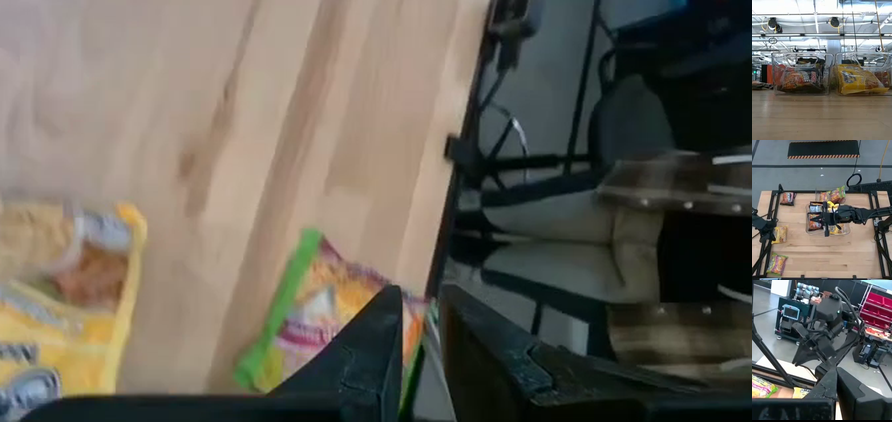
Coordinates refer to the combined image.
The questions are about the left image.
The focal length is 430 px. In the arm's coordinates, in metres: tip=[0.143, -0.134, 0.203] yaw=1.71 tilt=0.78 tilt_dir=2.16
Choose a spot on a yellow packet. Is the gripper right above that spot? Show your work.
Yellow packet: pixel (36, 315)
Spot straight below the gripper: (178, 248)
Error right in the image ≈ -0.071 m
Error up in the image ≈ -0.026 m
Image right, in the arm's axes = (cos(yaw), sin(yaw)) = (cos(1.71), sin(1.71)) = (-0.139, 0.990)
Image up, in the arm's axes = (-sin(yaw), cos(yaw)) = (-0.990, -0.139)
Move = error right · image right + error up · image up = -0.071 · (-0.139, 0.990) + (-0.026) · (-0.990, -0.139) = (0.036, -0.067) m
Goal = tip + move = (0.143, -0.134) + (0.036, -0.067) = (0.179, -0.201) m
Length of the move = √(0.036² + (-0.067)²) = 0.076 m
Lined up (within 0.02 m)? 0.076 ≥ 0.02, so no
